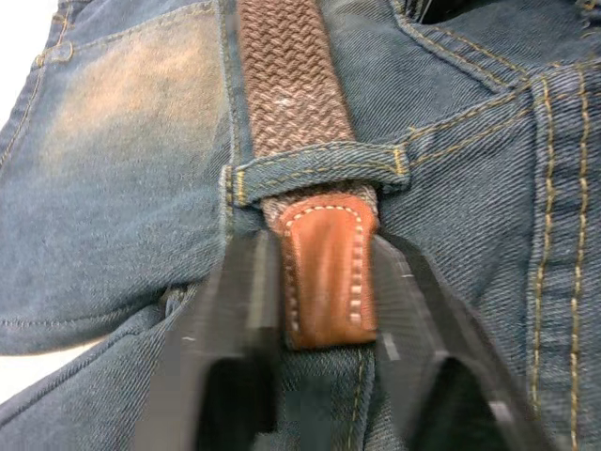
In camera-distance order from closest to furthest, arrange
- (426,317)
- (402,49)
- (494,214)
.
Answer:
1. (426,317)
2. (494,214)
3. (402,49)

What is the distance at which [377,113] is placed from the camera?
0.385ft

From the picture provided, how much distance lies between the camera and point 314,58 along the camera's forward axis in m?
0.125

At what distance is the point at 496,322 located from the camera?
8.5 centimetres

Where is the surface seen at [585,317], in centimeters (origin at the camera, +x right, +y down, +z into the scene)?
(6.1, 2.0, 7.8)

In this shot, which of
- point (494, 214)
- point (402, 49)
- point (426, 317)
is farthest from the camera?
point (402, 49)

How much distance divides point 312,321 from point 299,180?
0.037 meters

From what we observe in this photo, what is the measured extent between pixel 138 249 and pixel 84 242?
26 mm

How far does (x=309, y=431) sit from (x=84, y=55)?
8.21 inches

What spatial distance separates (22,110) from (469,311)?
0.716ft

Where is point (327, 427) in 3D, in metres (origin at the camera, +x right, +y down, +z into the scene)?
(0.006, 0.048, 0.085)

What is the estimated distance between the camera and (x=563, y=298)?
81mm

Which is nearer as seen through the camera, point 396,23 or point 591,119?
point 591,119

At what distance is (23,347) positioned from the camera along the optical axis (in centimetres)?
11.6

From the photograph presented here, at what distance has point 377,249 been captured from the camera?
8.8cm

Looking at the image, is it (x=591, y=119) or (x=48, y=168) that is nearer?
(x=591, y=119)

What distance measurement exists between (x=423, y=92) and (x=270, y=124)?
50 mm

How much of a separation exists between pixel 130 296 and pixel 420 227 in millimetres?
85

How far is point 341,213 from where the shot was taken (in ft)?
0.311

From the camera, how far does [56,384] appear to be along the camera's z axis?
0.096m

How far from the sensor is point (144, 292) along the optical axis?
0.106 meters

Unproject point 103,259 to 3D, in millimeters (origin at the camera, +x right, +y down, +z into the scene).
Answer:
(-63, 11, 117)
